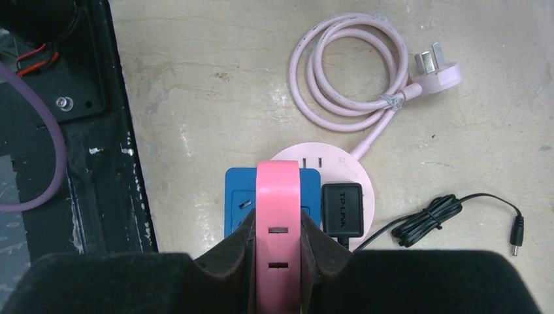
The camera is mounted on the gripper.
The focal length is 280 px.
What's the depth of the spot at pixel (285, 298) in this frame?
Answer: About 10.2 cm.
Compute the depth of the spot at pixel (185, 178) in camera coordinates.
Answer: About 26.3 cm.
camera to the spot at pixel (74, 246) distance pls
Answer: About 25.5 cm.
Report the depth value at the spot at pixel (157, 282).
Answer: About 3.2 cm.
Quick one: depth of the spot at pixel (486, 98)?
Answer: About 26.0 cm.
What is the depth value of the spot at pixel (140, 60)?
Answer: About 26.7 cm.
